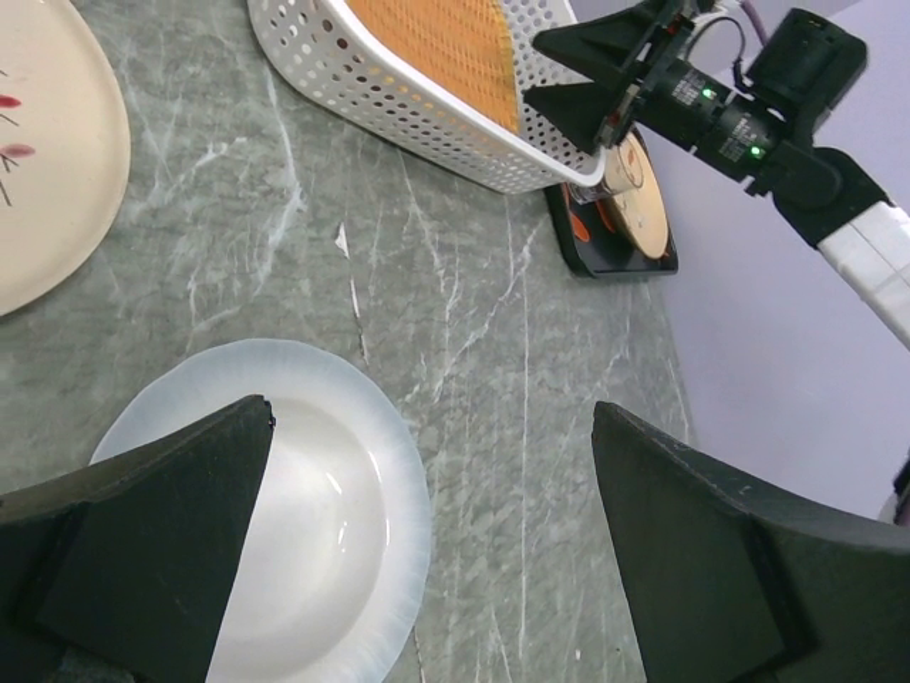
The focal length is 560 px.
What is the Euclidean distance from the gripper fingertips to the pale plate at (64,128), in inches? Approximately 9.0 inches.
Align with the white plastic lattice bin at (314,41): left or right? Left.
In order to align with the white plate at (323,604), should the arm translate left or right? Left.
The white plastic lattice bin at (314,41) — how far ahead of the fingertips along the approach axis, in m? Approximately 0.257 meters.
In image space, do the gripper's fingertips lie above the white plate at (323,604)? Yes.
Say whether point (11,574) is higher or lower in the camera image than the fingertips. Lower.
